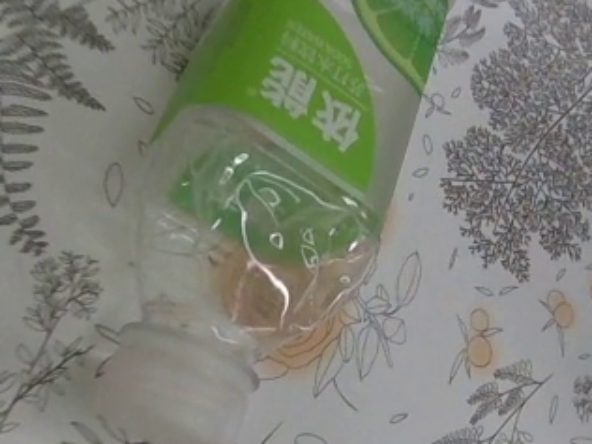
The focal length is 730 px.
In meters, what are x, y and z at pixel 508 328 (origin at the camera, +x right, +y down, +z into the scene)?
(0.076, 0.038, 0.258)

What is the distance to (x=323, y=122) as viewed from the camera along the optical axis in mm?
170

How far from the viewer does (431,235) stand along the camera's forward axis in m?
0.253

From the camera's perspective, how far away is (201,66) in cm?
17.4

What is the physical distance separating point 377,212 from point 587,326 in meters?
0.146

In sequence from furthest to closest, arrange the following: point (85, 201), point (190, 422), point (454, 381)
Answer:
point (454, 381)
point (85, 201)
point (190, 422)

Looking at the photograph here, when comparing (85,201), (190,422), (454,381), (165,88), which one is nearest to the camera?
(190,422)

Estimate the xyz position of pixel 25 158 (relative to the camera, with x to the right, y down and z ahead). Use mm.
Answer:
(-70, -16, 191)

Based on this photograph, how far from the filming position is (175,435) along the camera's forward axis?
0.481 feet

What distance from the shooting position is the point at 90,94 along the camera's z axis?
20.5 cm

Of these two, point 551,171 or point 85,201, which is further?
point 551,171

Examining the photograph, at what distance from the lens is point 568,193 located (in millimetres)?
297

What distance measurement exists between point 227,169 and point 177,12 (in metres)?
0.090

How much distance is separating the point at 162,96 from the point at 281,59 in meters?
0.059

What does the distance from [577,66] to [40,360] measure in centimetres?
26.0

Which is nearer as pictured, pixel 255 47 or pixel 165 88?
pixel 255 47

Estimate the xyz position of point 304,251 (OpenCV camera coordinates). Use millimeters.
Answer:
(2, 7, 166)

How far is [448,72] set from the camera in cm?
28.2

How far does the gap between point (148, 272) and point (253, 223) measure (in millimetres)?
27

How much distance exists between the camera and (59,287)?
18.4 cm

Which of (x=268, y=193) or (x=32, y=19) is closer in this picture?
(x=268, y=193)

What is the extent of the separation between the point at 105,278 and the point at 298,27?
8.0 cm

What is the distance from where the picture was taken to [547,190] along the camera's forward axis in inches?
11.48
